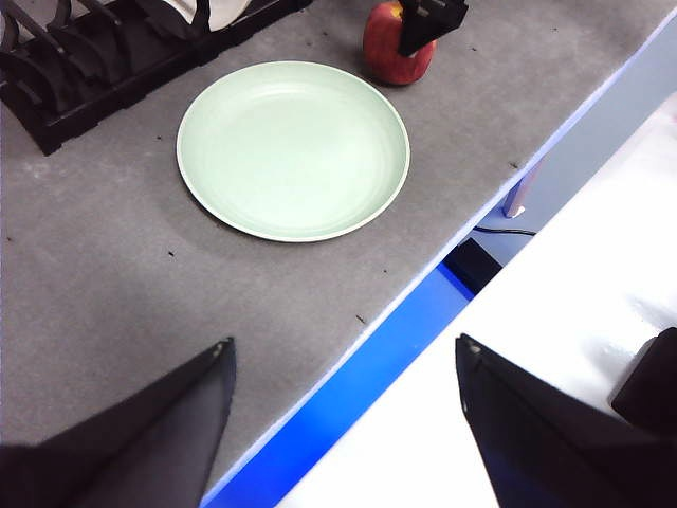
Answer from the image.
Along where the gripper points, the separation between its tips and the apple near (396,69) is 0.38 metres.
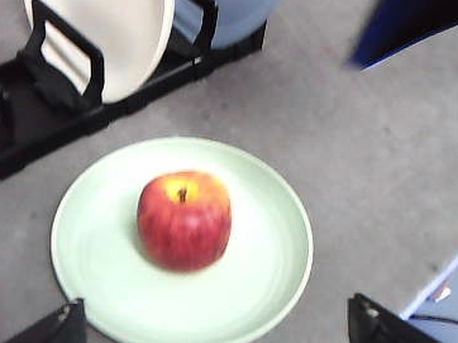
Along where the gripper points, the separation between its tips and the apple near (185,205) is 0.26 metres.
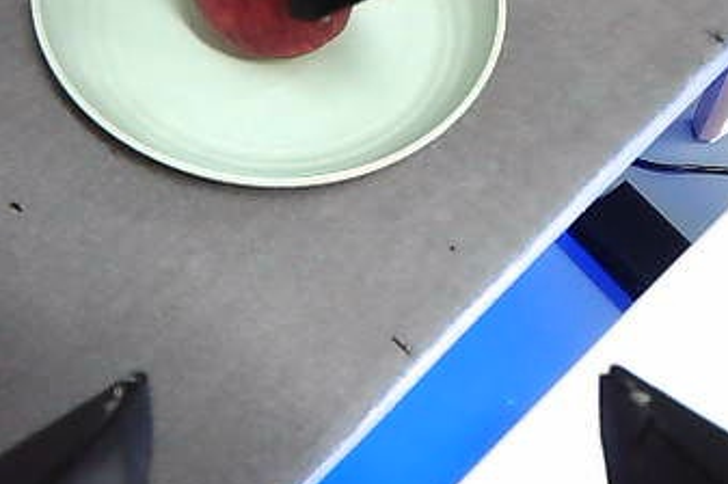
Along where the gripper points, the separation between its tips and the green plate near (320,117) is 0.28 metres.
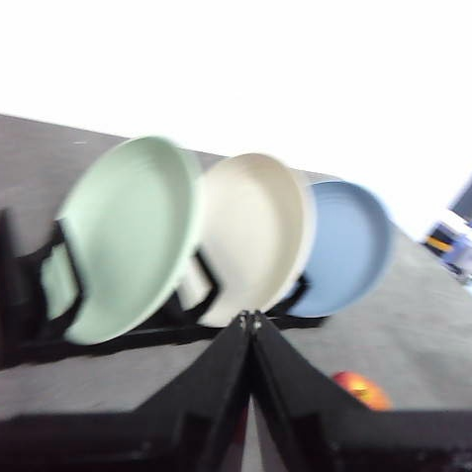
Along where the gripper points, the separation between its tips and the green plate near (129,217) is 0.30 metres.
